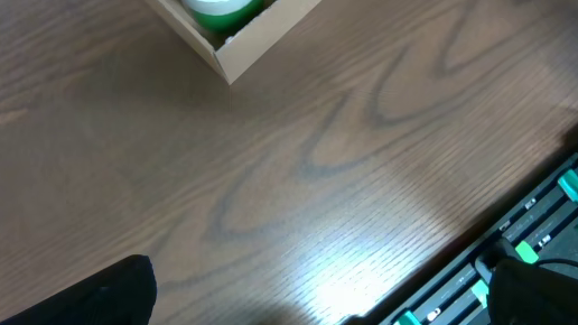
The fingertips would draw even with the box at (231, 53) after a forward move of 0.26 meters.
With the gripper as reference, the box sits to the left.
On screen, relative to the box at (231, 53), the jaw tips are lower.
